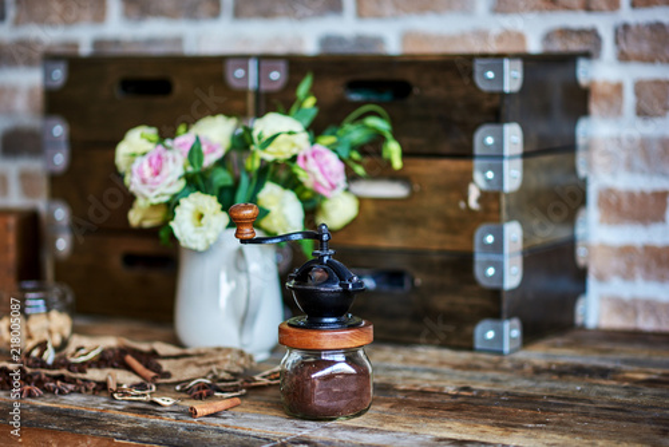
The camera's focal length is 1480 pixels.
From where this photo was taken, how far away is the white ceramic pitcher? Answer in a sentence.
I'd say 1.73 m.

Camera distance of the manual coffee grinder? Answer in a sentence.
Its depth is about 1.48 m.

Give me the range from the camera to the flower bouquet. Tell me briefly.
About 1.74 m.

What's the 3D distance point 475,241 to the flower bouquet @ 249,169? Tell me briefly.
Close to 0.28 m.

What's the straight distance from the white ceramic pitcher @ 229,296 over to the dark wooden box @ 402,240? Answer in a sentence.
It comes to 0.23 m.

